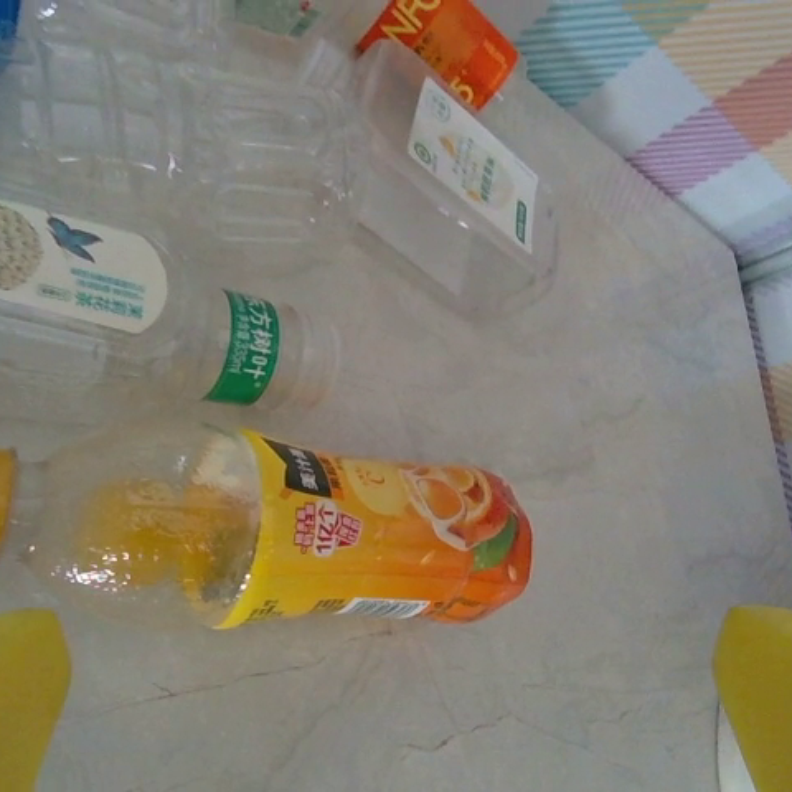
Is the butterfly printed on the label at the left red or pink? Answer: Blue
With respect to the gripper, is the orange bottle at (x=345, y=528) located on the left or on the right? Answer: The orange bottle at (x=345, y=528)? left.
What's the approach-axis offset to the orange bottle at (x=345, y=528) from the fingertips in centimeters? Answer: About 9.8 cm along the axis.
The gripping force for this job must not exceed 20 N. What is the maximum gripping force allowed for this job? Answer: The maximum gripping force is 20 N.
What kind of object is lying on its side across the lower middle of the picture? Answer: Bottle
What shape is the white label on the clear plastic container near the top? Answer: A rectangle
